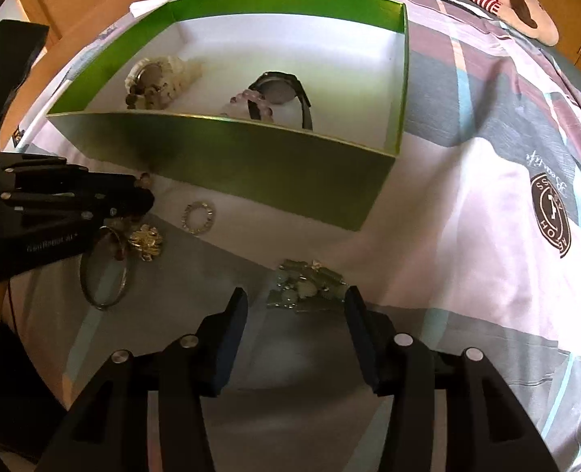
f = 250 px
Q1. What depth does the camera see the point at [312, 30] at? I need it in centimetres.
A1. about 19.3 centimetres

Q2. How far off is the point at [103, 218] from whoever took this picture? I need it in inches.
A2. about 4.2 inches

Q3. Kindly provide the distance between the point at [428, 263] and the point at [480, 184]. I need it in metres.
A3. about 0.074 metres

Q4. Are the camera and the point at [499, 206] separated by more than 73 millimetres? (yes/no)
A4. yes

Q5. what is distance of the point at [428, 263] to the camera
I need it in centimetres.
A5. about 13.0 centimetres

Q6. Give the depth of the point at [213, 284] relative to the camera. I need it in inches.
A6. about 5.5 inches

